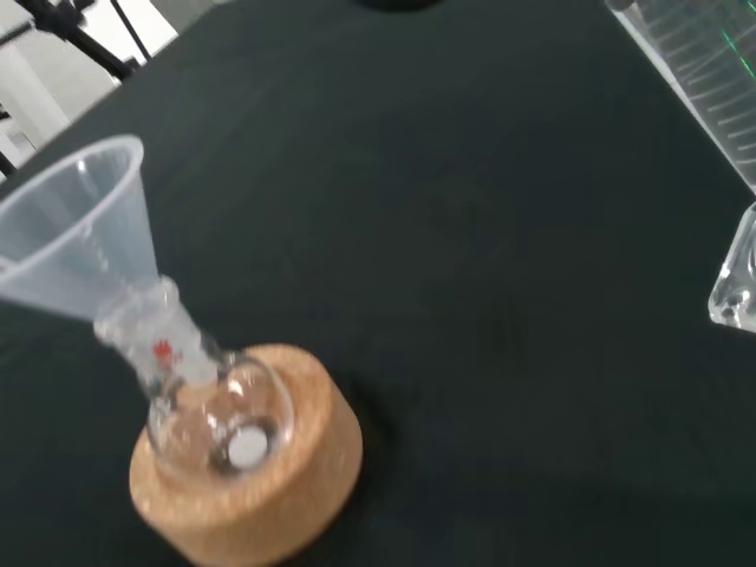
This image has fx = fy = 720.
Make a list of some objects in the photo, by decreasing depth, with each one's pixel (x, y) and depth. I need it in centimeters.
clear graduated cylinder: [215, 414]; 23.9 cm
round cork ring: [262, 517]; 23.4 cm
translucent plastic funnel: [76, 238]; 19.1 cm

